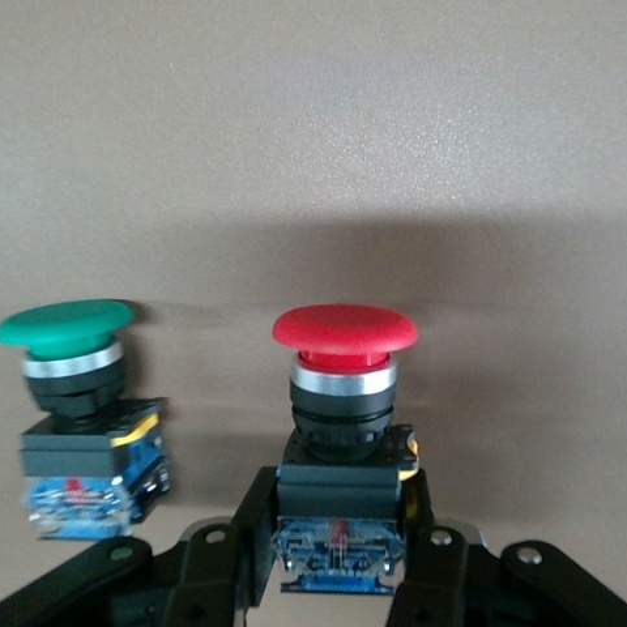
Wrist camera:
What's the end-to-end length of the red button at column 338, row 338? A rough figure will do.
Answer:
about 4 centimetres
Who is nearer to the camera, the green-capped button at column 63, row 329 or the red button at column 338, row 338?
Answer:
the red button
how far is the green-capped button at column 63, row 329 from the red button at column 338, row 338 in real life
A rough figure will do.
Answer:
about 9 centimetres
